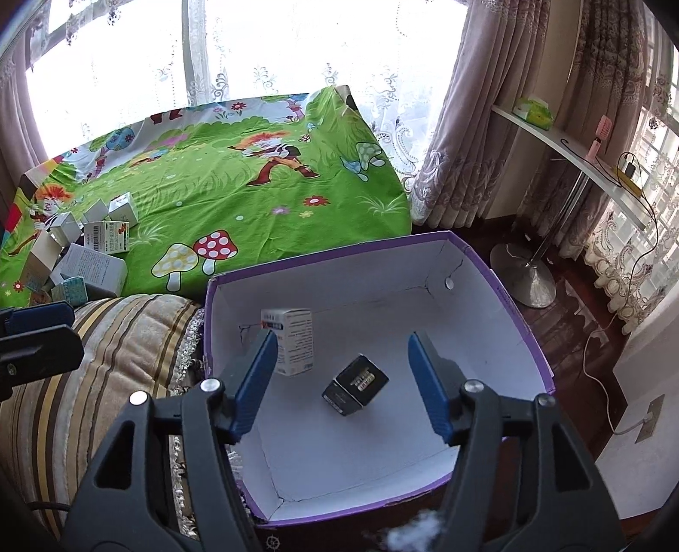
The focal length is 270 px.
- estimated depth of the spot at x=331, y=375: 0.305 meters.
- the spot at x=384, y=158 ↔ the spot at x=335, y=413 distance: 0.372 meters.
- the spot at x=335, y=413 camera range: 0.276 meters.
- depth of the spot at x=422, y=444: 0.256 meters.
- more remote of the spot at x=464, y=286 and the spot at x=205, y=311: The spot at x=464, y=286.
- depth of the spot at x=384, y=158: 0.390 meters.
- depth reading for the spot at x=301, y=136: 0.528 meters.
